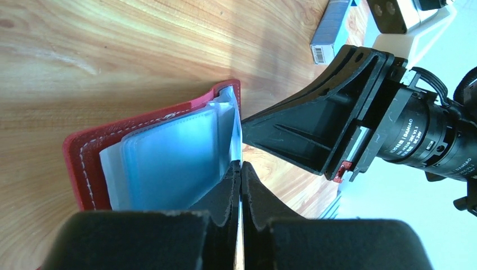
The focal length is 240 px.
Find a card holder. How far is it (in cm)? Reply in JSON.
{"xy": [78, 147], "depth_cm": 10.6}
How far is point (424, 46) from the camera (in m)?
0.17
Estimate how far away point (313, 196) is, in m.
0.49
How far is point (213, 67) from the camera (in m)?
0.18
